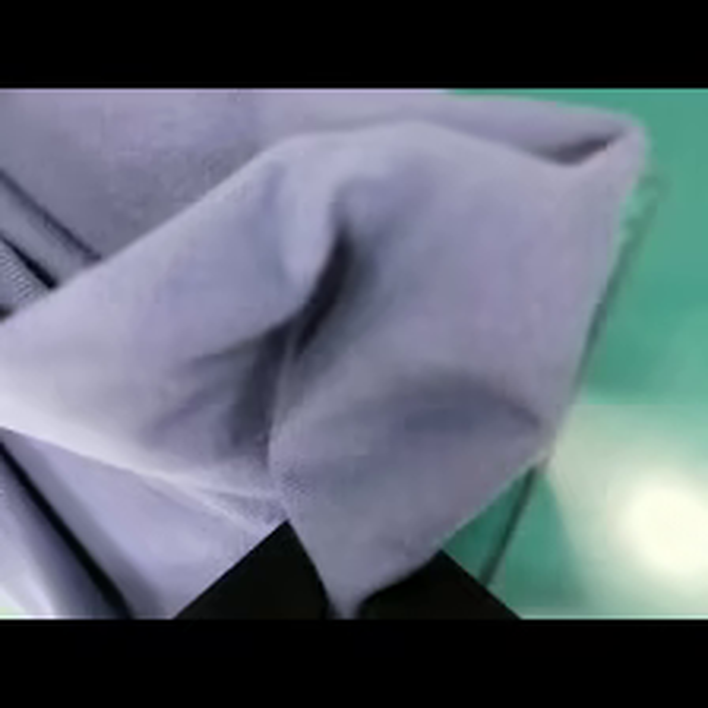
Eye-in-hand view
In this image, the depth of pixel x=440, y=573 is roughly 12.0 cm.
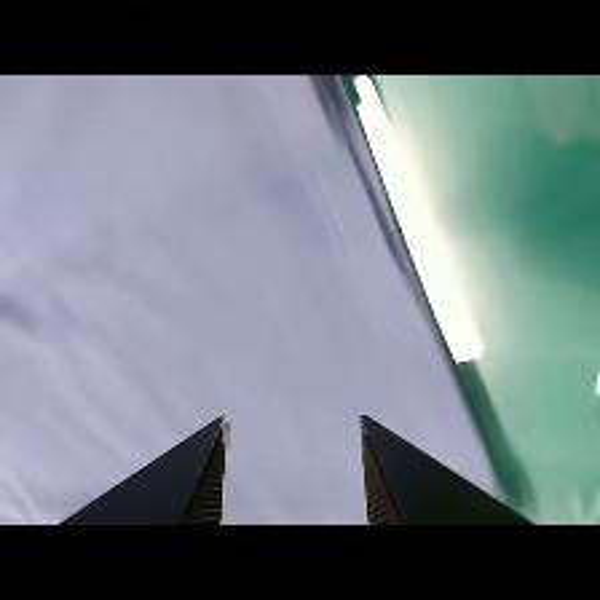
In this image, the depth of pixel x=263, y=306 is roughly 26.7 cm.
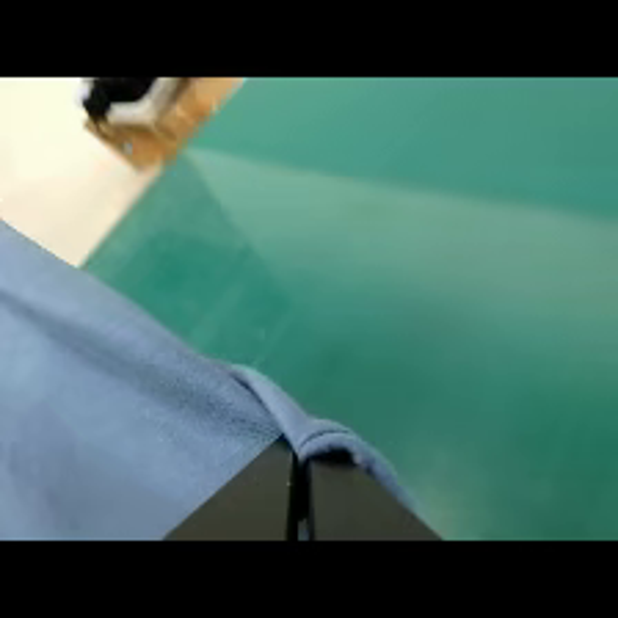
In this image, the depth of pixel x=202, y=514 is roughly 11.8 cm.
